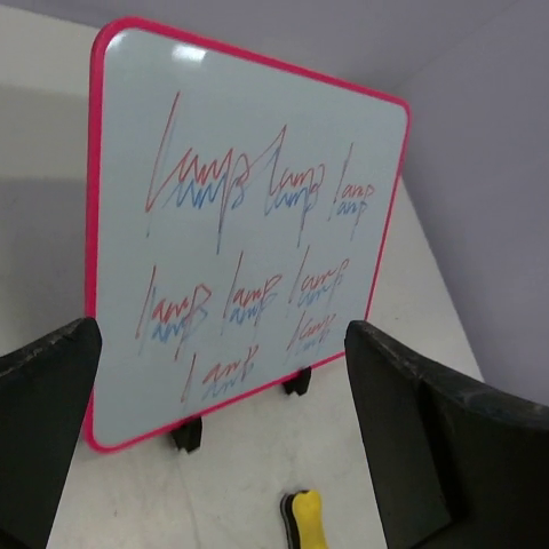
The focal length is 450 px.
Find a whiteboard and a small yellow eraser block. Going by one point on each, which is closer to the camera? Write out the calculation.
Whiteboard: at (243, 170), depth ≈ 32.4 cm
Small yellow eraser block: at (299, 508), depth ≈ 41.8 cm
Depths: 32.4 < 41.8
Closer to the camera: whiteboard
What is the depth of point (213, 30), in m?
0.551
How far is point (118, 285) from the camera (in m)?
0.281
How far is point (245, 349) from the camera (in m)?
0.388
